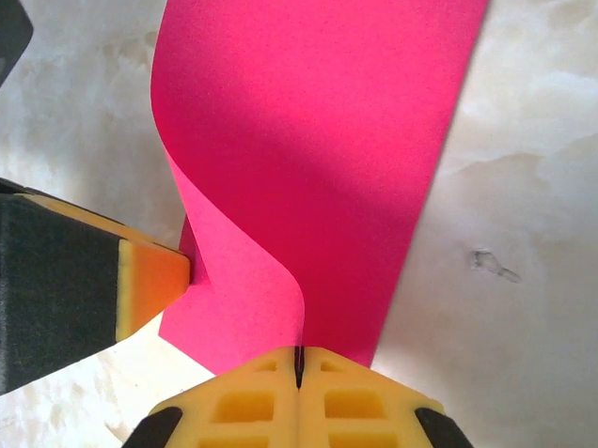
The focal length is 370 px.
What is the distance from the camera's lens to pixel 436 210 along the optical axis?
0.359 ft

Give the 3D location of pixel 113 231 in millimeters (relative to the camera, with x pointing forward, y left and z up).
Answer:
(126, 64, -3)

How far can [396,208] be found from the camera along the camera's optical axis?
0.115 m

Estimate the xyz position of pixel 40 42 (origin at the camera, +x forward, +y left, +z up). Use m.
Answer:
(0.238, 0.168, 0.118)

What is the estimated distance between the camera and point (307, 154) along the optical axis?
13.0cm

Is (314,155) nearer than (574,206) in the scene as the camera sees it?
No

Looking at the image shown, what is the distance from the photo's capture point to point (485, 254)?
10.2 cm

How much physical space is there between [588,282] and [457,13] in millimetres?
82

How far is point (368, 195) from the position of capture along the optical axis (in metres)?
0.119

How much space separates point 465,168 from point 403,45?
4.3cm

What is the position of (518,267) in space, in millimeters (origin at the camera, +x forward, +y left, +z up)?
(98, -59, -12)

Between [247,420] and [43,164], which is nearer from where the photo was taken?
[247,420]

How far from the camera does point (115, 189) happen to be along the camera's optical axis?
0.191m

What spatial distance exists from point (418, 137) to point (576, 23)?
4.6cm

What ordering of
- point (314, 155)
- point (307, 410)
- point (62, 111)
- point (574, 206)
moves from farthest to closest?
point (62, 111) > point (314, 155) > point (574, 206) > point (307, 410)

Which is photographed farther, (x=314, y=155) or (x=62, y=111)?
(x=62, y=111)

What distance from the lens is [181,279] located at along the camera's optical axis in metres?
0.150

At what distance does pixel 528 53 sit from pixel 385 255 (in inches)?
2.68

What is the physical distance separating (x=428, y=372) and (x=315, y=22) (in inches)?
4.78

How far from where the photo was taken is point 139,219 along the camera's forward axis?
180 mm

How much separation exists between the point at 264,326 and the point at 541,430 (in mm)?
86

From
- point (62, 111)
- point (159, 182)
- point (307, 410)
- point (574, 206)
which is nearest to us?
point (307, 410)

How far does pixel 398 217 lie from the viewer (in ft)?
0.376
